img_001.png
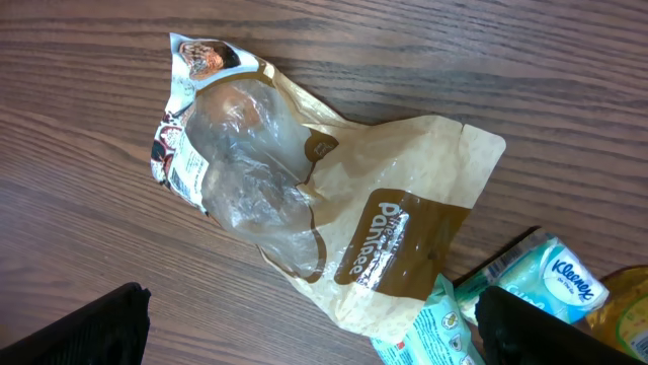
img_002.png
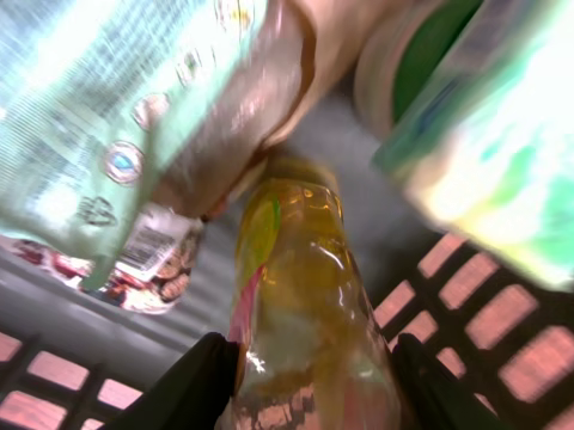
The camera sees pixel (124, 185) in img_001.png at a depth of 27.7 centimetres.
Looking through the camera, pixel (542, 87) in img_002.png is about 6.9 centimetres away.
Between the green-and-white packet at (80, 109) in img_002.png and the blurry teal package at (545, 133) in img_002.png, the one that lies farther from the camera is the green-and-white packet.
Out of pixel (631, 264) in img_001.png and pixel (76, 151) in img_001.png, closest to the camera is pixel (631, 264) in img_001.png.
